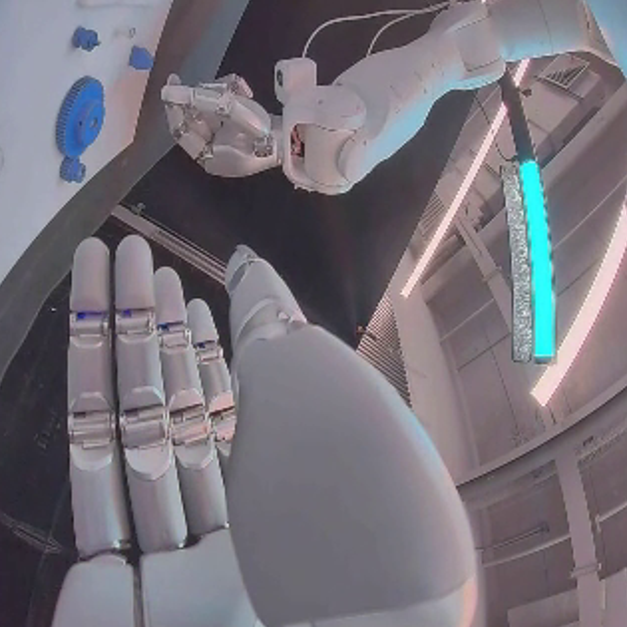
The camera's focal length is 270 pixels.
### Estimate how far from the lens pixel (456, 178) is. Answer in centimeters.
305.9 centimeters

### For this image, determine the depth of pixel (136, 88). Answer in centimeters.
25.4 centimeters

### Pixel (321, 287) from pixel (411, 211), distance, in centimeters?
58.6 centimeters

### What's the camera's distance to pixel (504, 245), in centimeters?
258.6 centimeters

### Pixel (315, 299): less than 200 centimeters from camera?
yep

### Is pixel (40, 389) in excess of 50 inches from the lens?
nope

